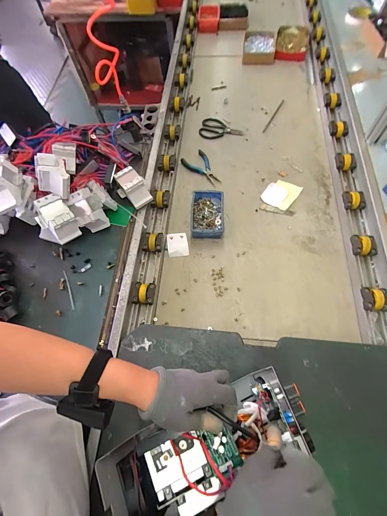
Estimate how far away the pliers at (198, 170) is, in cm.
86.5
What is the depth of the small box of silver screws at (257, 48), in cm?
112.9
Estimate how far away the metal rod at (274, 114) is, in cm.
97.9
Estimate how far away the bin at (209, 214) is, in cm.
77.2
